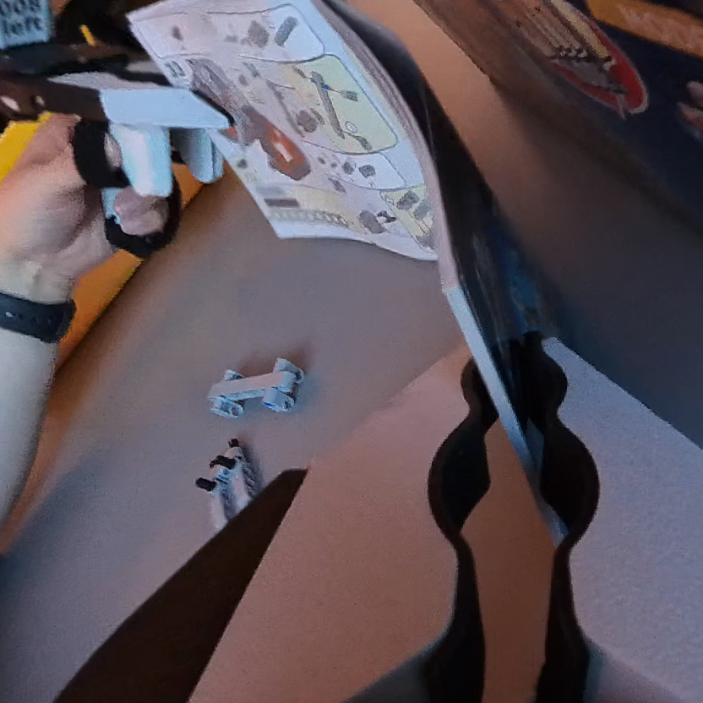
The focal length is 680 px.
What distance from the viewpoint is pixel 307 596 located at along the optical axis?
79 millimetres

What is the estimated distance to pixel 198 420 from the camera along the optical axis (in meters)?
0.43

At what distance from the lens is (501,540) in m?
0.22

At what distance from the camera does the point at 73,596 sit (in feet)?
1.43

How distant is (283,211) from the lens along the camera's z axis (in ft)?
1.37
